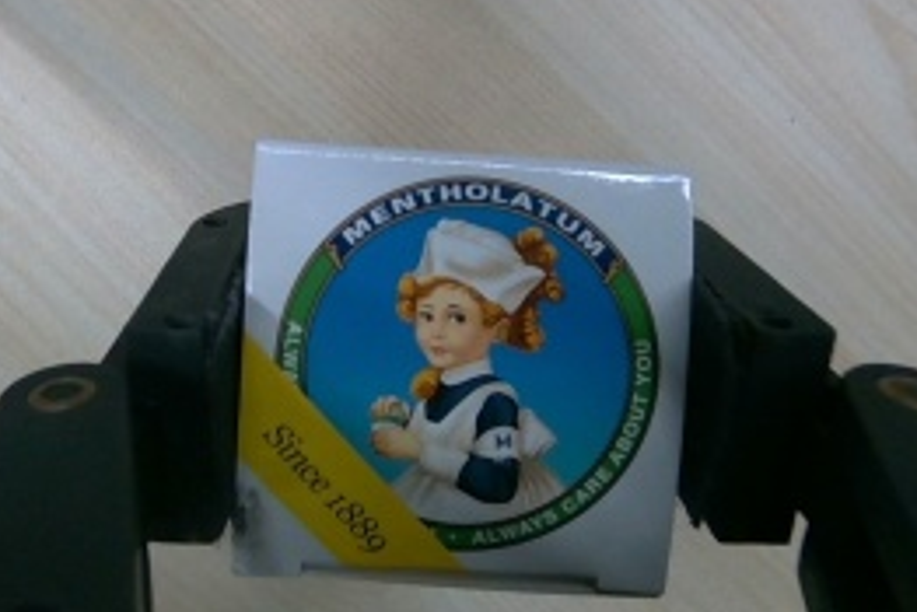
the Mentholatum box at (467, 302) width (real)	47 millimeters
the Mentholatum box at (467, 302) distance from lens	80 millimeters
